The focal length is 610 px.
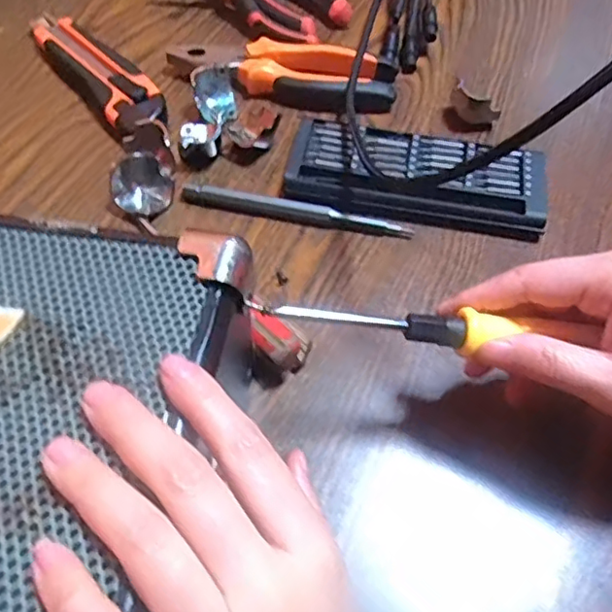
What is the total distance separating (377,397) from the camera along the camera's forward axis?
1.013ft

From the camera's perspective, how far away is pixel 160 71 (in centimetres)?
44.0

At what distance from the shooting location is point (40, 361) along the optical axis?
0.669 feet

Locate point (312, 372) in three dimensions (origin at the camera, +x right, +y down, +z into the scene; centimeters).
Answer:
(0.3, 3.4, 31.2)

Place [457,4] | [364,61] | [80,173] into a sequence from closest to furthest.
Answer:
1. [80,173]
2. [364,61]
3. [457,4]

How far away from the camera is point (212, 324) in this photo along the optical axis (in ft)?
0.701

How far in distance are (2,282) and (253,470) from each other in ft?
0.387

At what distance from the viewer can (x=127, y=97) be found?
0.394 meters

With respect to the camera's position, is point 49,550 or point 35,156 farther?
point 35,156

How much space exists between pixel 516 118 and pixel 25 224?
33.1 centimetres

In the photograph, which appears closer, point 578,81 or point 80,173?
point 80,173

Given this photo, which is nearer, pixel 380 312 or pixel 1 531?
pixel 1 531

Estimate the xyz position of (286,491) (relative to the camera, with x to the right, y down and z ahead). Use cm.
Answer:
(-0.6, 5.6, 18.5)

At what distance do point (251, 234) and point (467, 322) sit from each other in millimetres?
157

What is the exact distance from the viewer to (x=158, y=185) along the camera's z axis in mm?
368

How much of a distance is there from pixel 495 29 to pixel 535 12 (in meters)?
0.048

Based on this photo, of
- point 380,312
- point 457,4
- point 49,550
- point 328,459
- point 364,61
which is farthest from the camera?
point 457,4

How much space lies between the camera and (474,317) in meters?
0.249

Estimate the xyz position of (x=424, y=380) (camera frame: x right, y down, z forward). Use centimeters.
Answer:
(6.0, 3.8, 31.0)

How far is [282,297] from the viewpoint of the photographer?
1.105 feet

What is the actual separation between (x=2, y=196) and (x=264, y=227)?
162 millimetres

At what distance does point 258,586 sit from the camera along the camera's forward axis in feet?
0.541

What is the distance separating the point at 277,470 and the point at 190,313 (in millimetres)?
64
